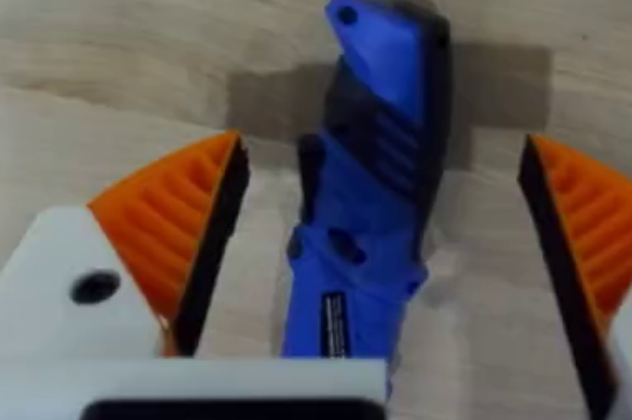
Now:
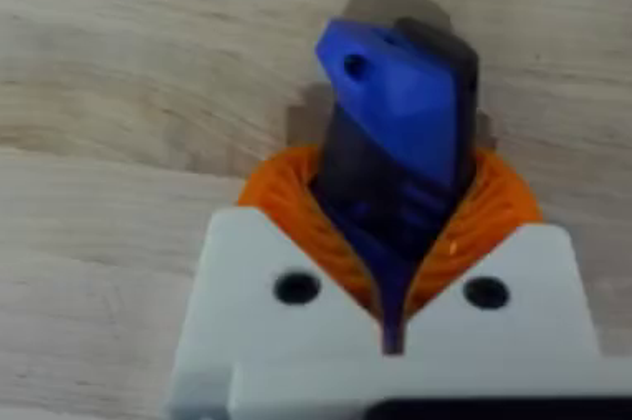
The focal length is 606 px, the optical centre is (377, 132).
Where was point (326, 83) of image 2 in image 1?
[340, 59]
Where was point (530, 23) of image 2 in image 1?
[501, 21]
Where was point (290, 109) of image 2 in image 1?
[307, 80]
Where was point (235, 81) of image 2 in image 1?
[267, 54]
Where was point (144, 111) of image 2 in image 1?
[191, 74]
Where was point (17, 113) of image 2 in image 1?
[87, 69]
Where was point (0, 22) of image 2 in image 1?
out of view
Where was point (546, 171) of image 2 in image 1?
[511, 145]
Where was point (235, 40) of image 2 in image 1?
[271, 20]
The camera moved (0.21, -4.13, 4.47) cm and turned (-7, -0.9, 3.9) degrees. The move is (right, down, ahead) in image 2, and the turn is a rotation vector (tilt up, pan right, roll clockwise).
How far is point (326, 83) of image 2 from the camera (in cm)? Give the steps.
Match in image 1: (340, 59)
Lens distortion: small
Without the rotation = (340, 59) rotated by (7, 0.9, -3.9) degrees = (341, -15)
Shift in y = -15 − 83 = -98 px
Pixels from centre = -15 − 132 = -147 px
Depth = (focal length × move down − pixels from centre × move ahead) ÷ shift = (606 × (-4.13) − (-147) × 4.47) ÷ (-98) = (-2502.78 − (-657.09)) ÷ (-98) = -1845.69 ÷ (-98) = 18.8 cm
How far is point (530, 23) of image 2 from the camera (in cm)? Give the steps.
Match in image 1: (501, 21)
Lens distortion: small
Without the rotation = (501, 21) rotated by (7, 0.9, -3.9) degrees = (504, -67)
Shift in y = -67 − 23 = -90 px
Pixels from centre = -67 − 132 = -199 px
Depth = (focal length × move down − pixels from centre × move ahead) ÷ shift = (606 × (-4.13) − (-199) × 4.47) ÷ (-90) = (-2502.78 − (-889.53)) ÷ (-90) = -1613.25 ÷ (-90) = 17.9 cm
